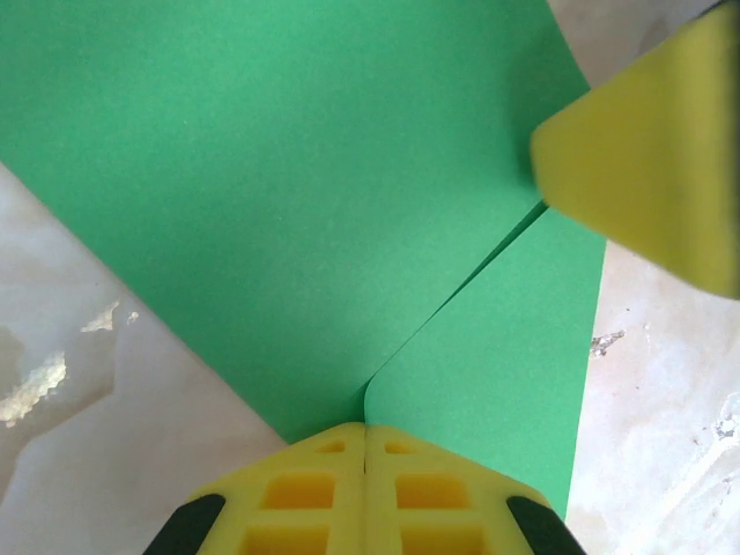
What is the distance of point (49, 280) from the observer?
74mm

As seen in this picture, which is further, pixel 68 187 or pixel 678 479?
pixel 678 479

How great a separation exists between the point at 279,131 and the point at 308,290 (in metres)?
0.029

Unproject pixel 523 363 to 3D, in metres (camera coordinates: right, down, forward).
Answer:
(0.036, 0.019, 0.103)

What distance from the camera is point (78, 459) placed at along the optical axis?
0.263 feet

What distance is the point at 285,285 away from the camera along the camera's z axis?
0.084m

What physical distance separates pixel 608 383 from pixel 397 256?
0.217 feet

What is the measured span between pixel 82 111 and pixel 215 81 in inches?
0.83

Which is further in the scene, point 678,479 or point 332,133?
point 678,479

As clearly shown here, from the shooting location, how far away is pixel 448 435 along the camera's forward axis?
10.0 cm

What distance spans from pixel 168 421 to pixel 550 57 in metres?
0.104

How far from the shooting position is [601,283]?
0.348 ft

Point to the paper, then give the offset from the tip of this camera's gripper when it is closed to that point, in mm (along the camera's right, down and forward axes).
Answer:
(290, 209), offset (-14, -47, -11)

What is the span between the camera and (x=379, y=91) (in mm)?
83

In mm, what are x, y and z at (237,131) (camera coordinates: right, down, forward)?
(-21, -26, 77)

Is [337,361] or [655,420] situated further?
[655,420]

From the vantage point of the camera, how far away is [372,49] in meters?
0.081

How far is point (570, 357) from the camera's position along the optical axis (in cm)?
10.7
